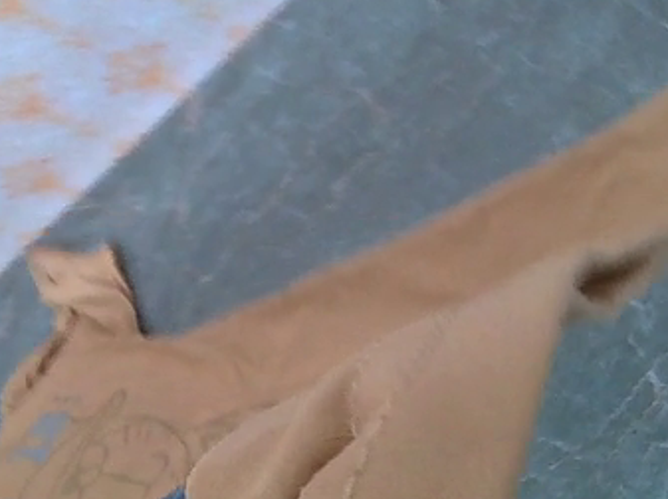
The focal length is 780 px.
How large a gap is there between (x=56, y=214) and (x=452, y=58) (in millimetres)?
379

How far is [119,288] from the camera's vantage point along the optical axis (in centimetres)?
58.8

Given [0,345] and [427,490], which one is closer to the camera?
[427,490]

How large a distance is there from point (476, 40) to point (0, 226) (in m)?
0.45

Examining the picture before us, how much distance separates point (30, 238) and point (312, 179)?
0.31 m

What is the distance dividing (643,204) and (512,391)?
0.33 metres

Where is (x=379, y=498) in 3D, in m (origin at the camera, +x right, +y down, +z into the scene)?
(0.004, 0.022, 0.070)

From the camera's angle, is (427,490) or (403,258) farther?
(403,258)

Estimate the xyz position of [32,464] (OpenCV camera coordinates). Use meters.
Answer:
(-0.238, 0.170, 0.589)

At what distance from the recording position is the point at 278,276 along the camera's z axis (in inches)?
19.90

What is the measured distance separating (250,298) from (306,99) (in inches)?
5.42

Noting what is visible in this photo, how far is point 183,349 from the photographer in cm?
53.6

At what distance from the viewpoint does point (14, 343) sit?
2.181ft

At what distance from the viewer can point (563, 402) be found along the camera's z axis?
0.38m

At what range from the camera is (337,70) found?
512mm

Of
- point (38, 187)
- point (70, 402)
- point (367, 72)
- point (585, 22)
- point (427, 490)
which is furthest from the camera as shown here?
point (38, 187)

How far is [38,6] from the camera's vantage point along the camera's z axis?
0.50m

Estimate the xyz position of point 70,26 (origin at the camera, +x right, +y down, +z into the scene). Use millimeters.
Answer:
(-181, -153, 524)

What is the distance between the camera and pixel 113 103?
59.8cm

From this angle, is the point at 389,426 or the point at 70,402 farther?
the point at 70,402

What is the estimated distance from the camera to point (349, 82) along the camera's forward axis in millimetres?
505

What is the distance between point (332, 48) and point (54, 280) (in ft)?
0.99

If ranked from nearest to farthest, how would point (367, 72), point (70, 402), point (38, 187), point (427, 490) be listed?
point (427, 490) < point (367, 72) < point (70, 402) < point (38, 187)
